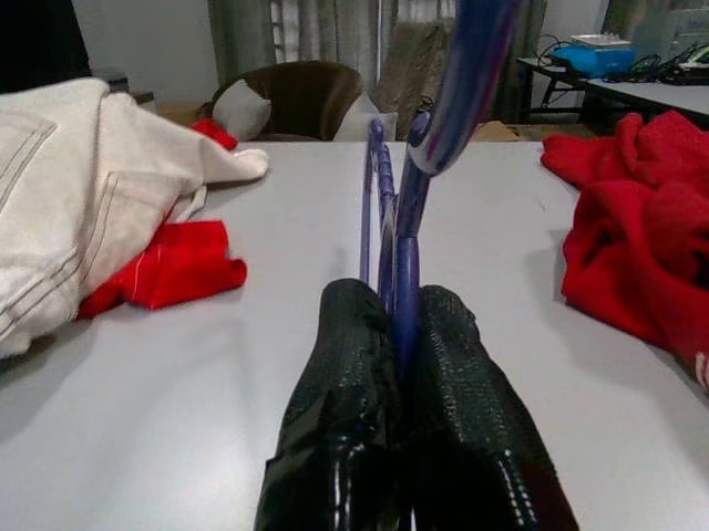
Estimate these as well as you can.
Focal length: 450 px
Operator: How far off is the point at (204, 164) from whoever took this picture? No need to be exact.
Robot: 45cm
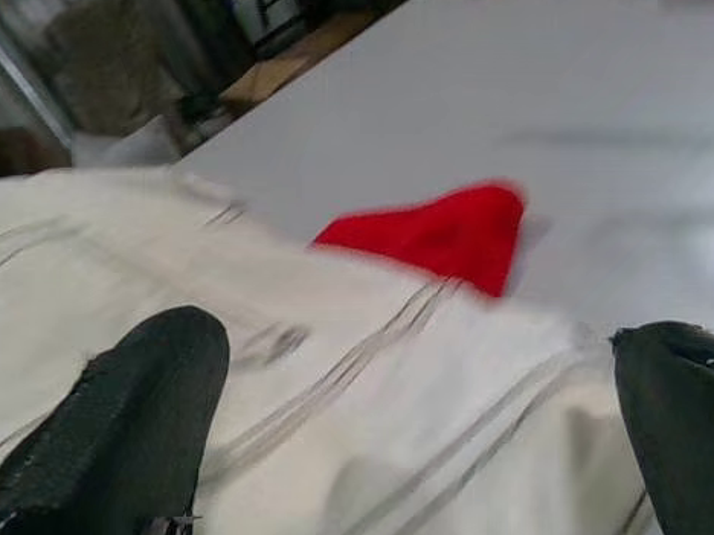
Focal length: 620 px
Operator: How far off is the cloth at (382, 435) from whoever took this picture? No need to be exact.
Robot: 12cm
